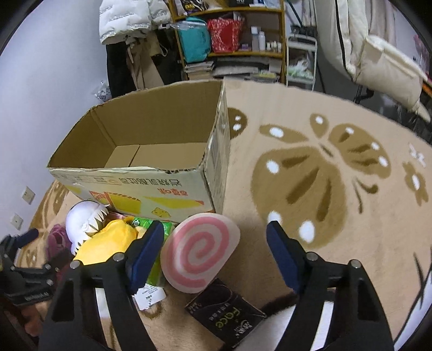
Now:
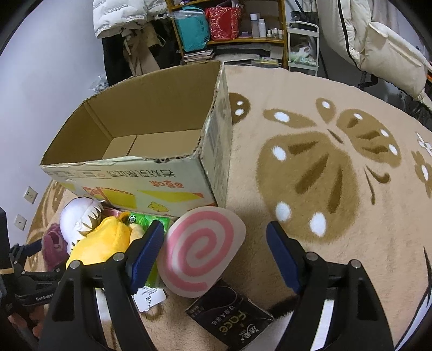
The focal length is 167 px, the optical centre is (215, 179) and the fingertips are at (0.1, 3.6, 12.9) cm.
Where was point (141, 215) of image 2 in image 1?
[145, 220]
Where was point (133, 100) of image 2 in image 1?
[139, 112]
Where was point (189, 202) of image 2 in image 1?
[190, 209]
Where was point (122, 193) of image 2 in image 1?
[129, 199]
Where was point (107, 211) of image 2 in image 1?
[110, 214]
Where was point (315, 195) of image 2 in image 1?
[305, 204]
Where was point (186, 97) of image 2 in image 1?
[189, 112]
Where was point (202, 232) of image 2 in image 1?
[201, 235]
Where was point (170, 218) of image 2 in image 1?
[171, 223]
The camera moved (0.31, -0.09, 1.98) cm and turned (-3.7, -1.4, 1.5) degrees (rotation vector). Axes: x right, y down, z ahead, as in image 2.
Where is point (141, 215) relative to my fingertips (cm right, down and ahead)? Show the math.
Match in image 1: (145, 220)
Lens distortion: small
Corrected for the turn = (145, 220) rotated by (3.7, 1.4, -1.5) degrees = (152, 210)
Shift in x = 152 − 141 = 11 px
Pixels from centre = 152 − 215 = -63 px
Depth = (focal length × move right − pixels from centre × move ahead) / shift = (167 × 0.31 − (-63) × 1.98) / 11 = (51.77 − (-124.74)) / 11 = 176.51 / 11 = 16.0 cm
Right of the camera ≈ -7.8 cm
Down from the camera ≈ 3.8 cm
From the fingertips = (right, down, depth) − fingertips = (-7.8, 3.8, 16.0) − (0.1, 3.6, 12.9) = (-7.9, 0.2, 3.1) cm
Between the fingers? no
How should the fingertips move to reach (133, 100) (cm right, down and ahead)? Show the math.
Match in image 1: (139, 112)
Lens distortion: too large to triangulate
Depth by eye ≈ 20.8 cm
Right of the camera ≈ -12.2 cm
Down from the camera ≈ -11.9 cm
From the fingertips = (right, down, depth) − fingertips = (-12.2, -11.9, 20.8) − (0.1, 3.6, 12.9) = (-12.3, -15.5, 7.9) cm
Between the fingers? no
